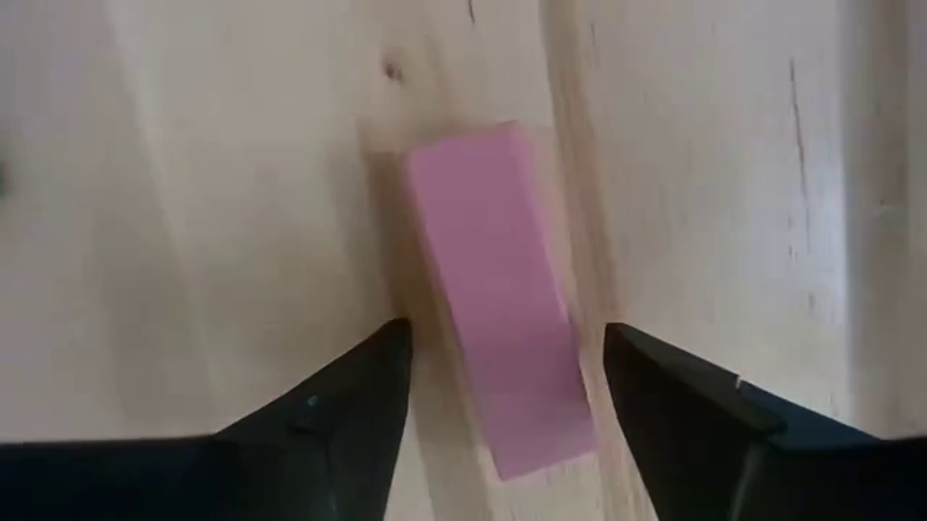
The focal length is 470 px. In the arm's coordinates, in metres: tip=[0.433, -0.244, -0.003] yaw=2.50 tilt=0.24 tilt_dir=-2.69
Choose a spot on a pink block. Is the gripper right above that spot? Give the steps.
Pink block: pixel (500, 348)
Spot straight below the gripper: (519, 340)
Offset right in the picture ≈ -0.007 m
Offset up in the picture ≈ 0.003 m
Picture right, in the arm's axes = (cos(yaw), sin(yaw)) = (cos(2.50), sin(2.50)) = (-0.801, 0.598)
Picture up, in the arm's axes = (-sin(yaw), cos(yaw)) = (-0.598, -0.801)
Move = offset right × picture right + offset up × picture up = -0.007 × (-0.801, 0.598) + 0.003 × (-0.598, -0.801) = (0.004, -0.007) m
Target = tip + move = (0.433, -0.244) + (0.004, -0.007) = (0.437, -0.251) m
Distance to move = √(0.004² + (-0.007)²) = 0.008 m
Lined up (within 0.02 m)? 0.008 < 0.02, so yes
